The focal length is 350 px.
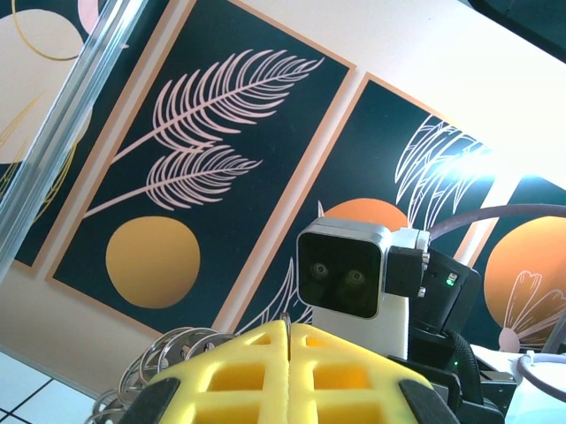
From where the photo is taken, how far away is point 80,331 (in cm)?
65.7

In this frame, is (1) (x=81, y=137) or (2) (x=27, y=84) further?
(1) (x=81, y=137)

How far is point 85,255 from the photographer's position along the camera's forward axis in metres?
0.654

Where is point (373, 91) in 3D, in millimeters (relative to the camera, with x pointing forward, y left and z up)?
(653, -173, 230)

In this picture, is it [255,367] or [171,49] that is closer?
[255,367]

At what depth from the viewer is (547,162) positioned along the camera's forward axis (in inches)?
26.26

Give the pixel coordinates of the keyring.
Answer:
(287,322)

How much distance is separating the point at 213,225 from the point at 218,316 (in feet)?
0.573

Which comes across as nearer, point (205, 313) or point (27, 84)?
point (27, 84)

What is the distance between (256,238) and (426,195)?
333 mm

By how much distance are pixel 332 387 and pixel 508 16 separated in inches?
102.90

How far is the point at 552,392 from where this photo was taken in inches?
11.62

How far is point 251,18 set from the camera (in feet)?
2.102

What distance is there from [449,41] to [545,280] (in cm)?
49.7

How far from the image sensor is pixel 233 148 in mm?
652

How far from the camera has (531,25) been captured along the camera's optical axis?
78.96 inches

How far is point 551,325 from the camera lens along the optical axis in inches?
26.88

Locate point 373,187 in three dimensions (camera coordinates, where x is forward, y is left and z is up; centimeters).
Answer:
(66.2, -17.5, 5.0)
